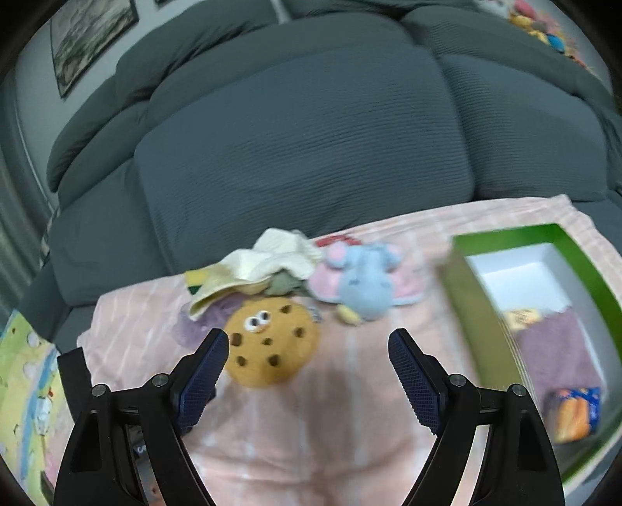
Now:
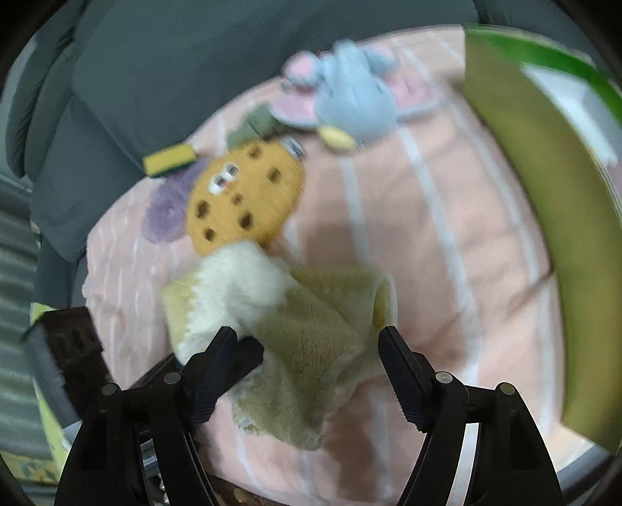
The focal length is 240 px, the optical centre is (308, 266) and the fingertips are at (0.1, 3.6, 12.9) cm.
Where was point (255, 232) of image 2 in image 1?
[280, 370]
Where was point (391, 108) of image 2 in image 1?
[389, 299]
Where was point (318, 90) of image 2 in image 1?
[342, 272]
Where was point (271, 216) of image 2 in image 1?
[294, 362]
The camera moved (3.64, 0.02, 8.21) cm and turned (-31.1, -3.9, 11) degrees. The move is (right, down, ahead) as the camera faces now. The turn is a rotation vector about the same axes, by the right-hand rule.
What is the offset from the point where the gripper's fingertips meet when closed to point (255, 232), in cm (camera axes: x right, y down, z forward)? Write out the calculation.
Same point in image 1: (280, 370)
Lens distortion: small
Corrected for the turn = (280, 370) rotated by (31.1, 3.9, -11) degrees = (305, 236)
Disparity in x = 305 - 255 = 50 px
Pixels from centre = 305 - 308 = -3 px
Depth = (focal length × move right - pixels from centre × move ahead) / disparity = (240 × 3.64 - (-3) × 8.21) / 50 = (873.6 - (-24.63)) / 50 = 898.23 / 50 = 18.0 cm
Right of the camera = (x - centre x) × depth / focal length = (255 - 308) × 18.0 / 240 = -4.0 cm
Down from the camera = (y - centre y) × depth / focal length = (232 - 266) × 18.0 / 240 = -2.5 cm
From the fingertips = (right, down, depth) - fingertips = (-4.0, -2.5, 18.0) - (0.1, 3.6, 12.9) = (-4.1, -6.1, 5.1) cm
Would the fingertips close on that exact spot? no
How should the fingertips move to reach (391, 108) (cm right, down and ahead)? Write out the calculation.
Same point in image 1: (389, 299)
Lens distortion: too large to triangulate
Depth by eye ≈ 13.8 cm
Right of the camera ≈ 5.9 cm
Down from the camera ≈ -11.3 cm
From the fingertips = (right, down, depth) - fingertips = (5.9, -11.3, 13.8) - (0.1, 3.6, 12.9) = (5.8, -14.9, 0.9) cm
Would the fingertips close on that exact spot? no
